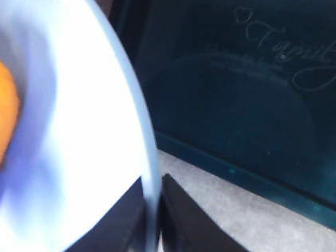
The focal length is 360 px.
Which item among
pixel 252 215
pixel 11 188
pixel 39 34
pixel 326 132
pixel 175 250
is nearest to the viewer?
pixel 175 250

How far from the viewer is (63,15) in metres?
0.130

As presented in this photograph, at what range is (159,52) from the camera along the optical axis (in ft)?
0.836

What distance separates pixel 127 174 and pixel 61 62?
0.051 meters

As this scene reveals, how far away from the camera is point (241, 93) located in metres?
0.224

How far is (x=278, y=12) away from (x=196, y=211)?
0.160m

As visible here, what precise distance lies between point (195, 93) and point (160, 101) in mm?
28

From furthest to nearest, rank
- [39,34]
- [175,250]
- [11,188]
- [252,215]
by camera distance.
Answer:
[252,215], [11,188], [39,34], [175,250]

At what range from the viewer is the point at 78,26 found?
5.01 inches

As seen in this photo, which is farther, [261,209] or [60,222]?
[261,209]

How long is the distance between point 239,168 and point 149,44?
0.359 feet

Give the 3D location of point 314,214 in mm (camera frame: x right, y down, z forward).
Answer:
(78, 47, 201)

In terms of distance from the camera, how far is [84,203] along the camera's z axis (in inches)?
5.65

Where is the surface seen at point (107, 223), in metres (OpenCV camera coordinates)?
(-0.015, 0.023, 0.088)

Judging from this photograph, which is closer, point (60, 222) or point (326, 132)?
point (60, 222)

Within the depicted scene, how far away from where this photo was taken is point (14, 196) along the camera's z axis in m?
0.167

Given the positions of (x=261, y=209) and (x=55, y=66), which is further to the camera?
(x=261, y=209)

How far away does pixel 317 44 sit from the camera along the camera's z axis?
0.202m

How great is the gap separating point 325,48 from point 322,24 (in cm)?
1.4

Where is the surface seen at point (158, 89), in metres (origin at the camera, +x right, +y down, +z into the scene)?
(-0.007, -0.026, 0.254)

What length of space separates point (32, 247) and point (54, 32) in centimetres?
9.4

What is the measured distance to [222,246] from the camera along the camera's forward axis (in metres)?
0.079

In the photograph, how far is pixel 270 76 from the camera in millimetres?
215
